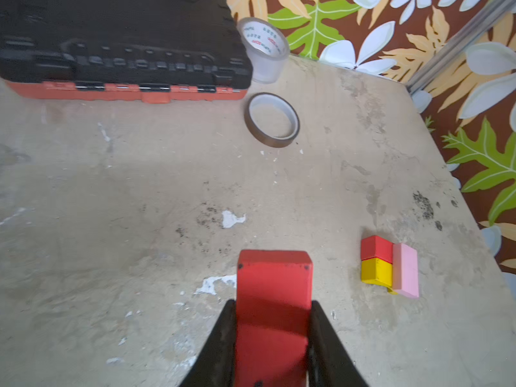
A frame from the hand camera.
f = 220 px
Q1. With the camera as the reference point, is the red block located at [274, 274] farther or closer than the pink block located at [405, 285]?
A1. closer

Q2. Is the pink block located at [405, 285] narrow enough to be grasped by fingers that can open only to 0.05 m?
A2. Yes

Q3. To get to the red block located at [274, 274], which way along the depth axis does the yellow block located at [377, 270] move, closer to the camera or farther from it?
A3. closer

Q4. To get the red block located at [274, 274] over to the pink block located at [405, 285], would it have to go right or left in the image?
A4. right

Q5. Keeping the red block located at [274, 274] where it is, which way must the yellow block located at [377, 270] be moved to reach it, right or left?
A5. left

